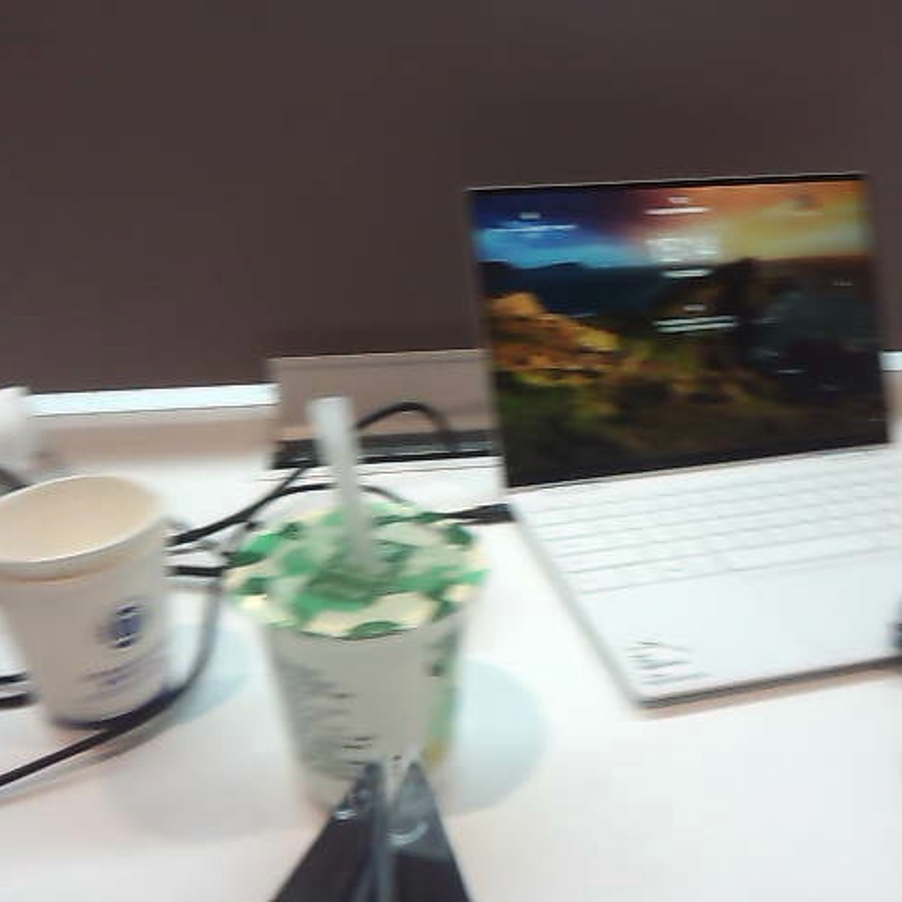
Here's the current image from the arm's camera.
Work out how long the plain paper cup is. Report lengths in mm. about 103 millimeters
